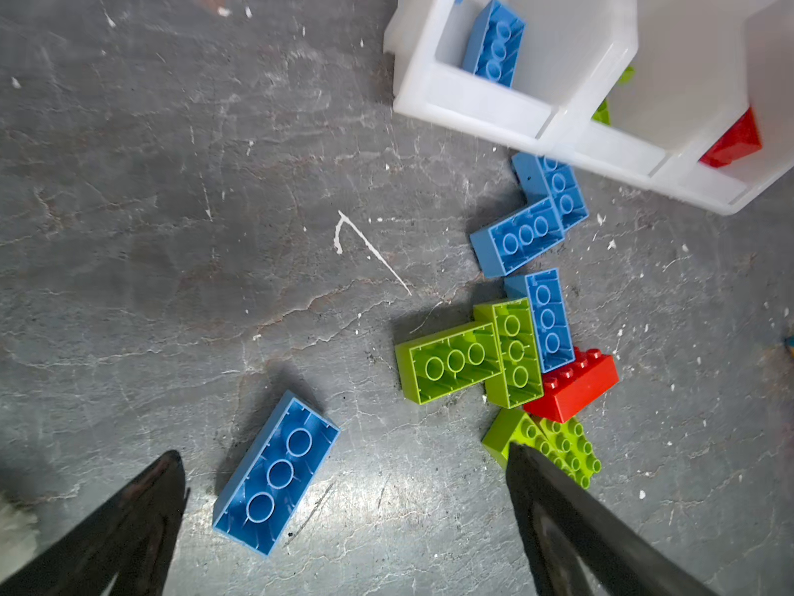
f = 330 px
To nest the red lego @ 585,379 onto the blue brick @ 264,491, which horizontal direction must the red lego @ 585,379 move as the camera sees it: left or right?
left
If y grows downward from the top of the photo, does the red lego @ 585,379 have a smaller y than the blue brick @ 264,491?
yes
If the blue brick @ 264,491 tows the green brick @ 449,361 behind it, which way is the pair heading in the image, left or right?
left
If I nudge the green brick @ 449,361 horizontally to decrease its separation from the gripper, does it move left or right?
left
